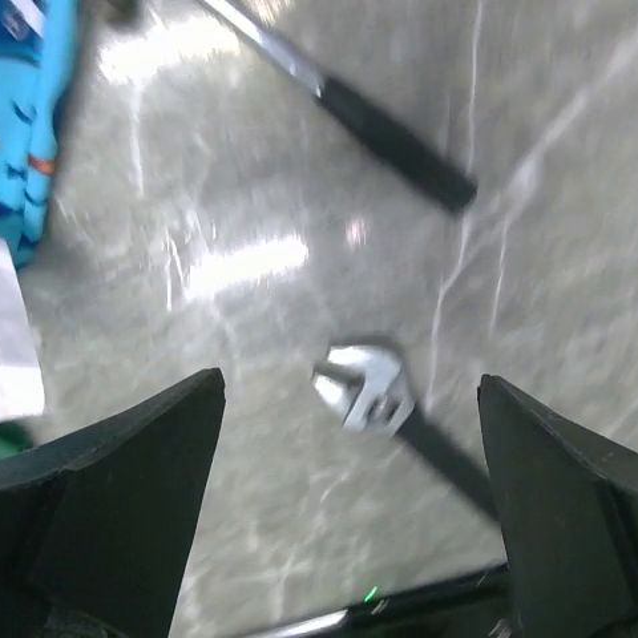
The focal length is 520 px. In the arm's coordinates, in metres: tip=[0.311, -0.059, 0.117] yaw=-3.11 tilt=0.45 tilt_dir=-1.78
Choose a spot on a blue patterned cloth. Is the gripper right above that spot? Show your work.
Blue patterned cloth: at (11, 47)
Where the gripper would land: (335, 261)
Error right in the picture ≈ -0.115 m
Error up in the picture ≈ 0.089 m
Picture right, in the arm's axes = (cos(yaw), sin(yaw)) = (cos(-3.11), sin(-3.11)) = (-1.000, -0.032)
Picture up, in the arm's axes = (-sin(yaw), cos(yaw)) = (0.032, -1.000)
Move = error right * picture right + error up * picture up = -0.115 * (-1.000, -0.032) + 0.089 * (0.032, -1.000) = (0.118, -0.085) m
New position = tip + move = (0.311, -0.059) + (0.118, -0.085) = (0.429, -0.144) m
Distance to move = sqrt(0.118^2 + (-0.085)^2) = 0.145 m
Lined up (within 0.02 m)? 0.145 >= 0.02, so no
